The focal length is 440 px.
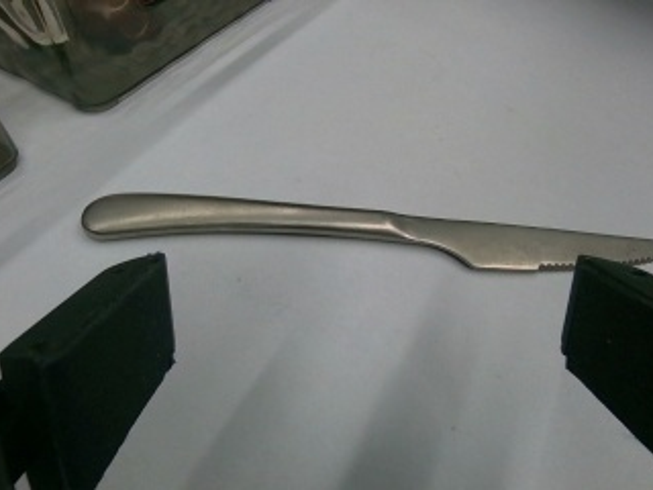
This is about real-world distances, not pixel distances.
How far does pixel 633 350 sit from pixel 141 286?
0.278 ft

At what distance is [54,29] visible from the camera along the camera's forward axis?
16.0 cm

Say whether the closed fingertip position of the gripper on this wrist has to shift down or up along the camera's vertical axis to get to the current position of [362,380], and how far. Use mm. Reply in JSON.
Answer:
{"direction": "down", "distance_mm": 33}

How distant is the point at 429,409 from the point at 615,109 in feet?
0.668

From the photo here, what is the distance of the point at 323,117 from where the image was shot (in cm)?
20.5

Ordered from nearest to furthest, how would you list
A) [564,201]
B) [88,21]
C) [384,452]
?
[384,452], [88,21], [564,201]

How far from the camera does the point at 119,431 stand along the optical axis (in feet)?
0.240

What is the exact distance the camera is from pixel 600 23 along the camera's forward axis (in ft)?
0.966

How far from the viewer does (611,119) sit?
229 mm

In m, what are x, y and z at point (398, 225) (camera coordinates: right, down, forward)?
(0.027, -0.007, 0.165)

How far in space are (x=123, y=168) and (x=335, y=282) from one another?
0.095 m

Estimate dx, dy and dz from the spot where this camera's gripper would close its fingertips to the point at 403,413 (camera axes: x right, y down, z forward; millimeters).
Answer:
(12, 42, 15)

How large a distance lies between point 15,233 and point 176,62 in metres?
0.113

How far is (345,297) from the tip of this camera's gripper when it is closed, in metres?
0.038

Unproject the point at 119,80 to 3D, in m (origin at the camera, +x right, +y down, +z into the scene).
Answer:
(-0.089, -0.070, 0.189)

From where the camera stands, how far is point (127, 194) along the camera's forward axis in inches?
6.26

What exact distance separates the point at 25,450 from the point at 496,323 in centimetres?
13.4

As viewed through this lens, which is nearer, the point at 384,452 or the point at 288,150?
the point at 384,452

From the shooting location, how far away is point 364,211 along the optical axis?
16.7cm

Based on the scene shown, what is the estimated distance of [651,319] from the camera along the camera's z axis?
68 millimetres

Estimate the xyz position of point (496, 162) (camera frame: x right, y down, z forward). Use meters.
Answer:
(0.077, -0.037, 0.200)

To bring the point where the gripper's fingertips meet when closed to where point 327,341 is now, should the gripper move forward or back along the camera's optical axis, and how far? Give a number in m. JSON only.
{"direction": "forward", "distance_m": 0.026}

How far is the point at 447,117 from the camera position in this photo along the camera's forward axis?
215mm

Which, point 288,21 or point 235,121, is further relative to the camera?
point 288,21

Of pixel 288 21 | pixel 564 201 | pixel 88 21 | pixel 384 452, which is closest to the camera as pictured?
pixel 384 452
